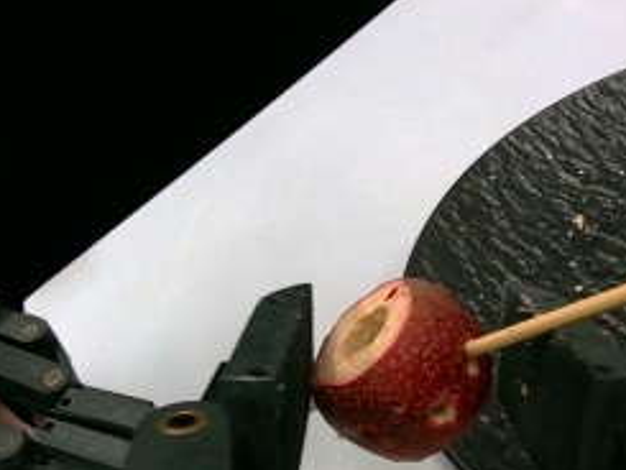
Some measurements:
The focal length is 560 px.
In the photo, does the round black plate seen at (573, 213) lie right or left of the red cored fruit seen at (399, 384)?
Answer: right
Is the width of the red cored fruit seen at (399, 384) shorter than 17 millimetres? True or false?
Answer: false
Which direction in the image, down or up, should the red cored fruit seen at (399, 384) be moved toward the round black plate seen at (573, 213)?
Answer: up
